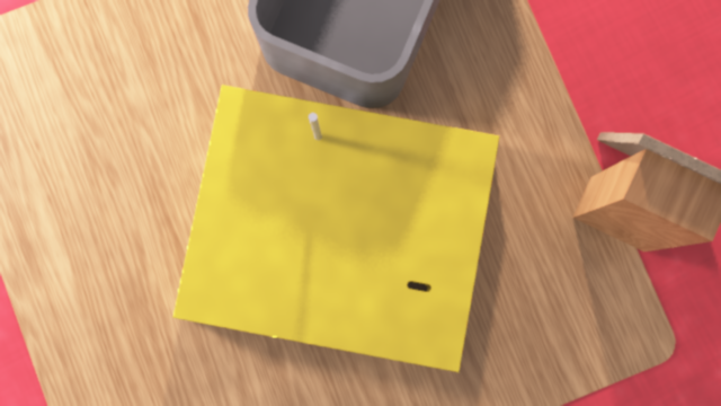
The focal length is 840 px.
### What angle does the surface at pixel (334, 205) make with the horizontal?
around 0 deg

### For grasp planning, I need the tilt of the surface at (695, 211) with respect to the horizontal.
around 0 deg

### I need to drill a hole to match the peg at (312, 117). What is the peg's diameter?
around 0.2in

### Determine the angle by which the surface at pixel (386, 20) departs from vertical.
around 90 deg

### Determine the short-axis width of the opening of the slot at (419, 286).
around 0.2in

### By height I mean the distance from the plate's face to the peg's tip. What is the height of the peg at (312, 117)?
around 2.4in

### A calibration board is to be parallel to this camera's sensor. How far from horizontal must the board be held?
around 6 deg

